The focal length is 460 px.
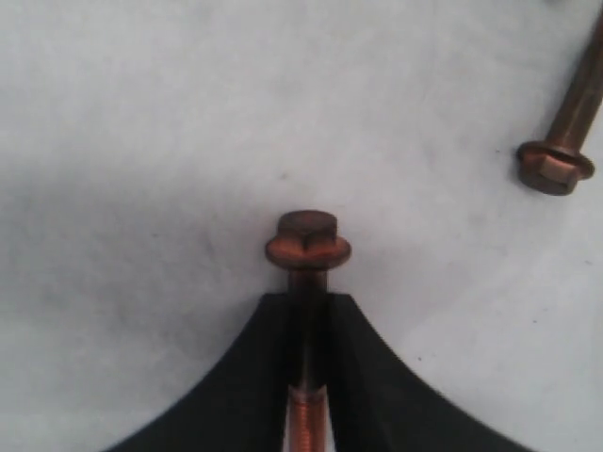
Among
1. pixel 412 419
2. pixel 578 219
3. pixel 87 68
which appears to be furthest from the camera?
pixel 578 219

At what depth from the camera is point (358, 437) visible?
0.069m

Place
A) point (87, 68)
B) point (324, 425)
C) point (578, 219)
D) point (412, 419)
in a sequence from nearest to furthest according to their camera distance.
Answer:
point (412, 419) < point (87, 68) < point (324, 425) < point (578, 219)

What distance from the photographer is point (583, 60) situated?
0.399ft

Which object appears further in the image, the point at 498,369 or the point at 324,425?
the point at 498,369

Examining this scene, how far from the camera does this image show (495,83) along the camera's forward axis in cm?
12.1

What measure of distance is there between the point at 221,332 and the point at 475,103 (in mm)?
85

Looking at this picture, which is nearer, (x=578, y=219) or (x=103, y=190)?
(x=103, y=190)

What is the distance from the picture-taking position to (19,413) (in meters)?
0.095

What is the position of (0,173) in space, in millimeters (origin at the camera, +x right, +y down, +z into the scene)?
(-55, -6, 86)

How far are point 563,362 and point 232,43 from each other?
0.463 ft

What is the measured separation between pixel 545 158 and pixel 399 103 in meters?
0.042

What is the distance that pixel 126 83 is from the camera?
9.0 cm

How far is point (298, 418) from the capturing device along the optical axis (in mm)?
111

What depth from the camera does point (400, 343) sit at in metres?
0.126

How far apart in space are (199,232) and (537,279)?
0.102 metres

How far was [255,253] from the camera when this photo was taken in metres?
0.106

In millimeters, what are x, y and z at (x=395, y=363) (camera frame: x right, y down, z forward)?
(17, 28, 84)

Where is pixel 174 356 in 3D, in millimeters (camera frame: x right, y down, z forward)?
(-28, 34, 104)

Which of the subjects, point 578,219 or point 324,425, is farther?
point 578,219

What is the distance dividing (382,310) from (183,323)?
51 millimetres

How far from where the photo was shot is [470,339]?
0.135m

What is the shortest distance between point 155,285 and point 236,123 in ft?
0.127
